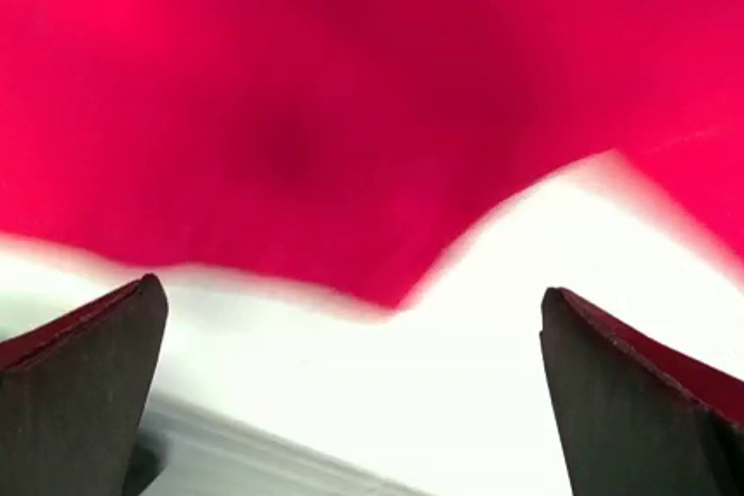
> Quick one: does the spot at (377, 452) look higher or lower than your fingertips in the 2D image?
lower
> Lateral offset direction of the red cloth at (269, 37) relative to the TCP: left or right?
left
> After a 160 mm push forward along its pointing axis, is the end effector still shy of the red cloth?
no
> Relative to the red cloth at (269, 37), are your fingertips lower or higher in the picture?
lower
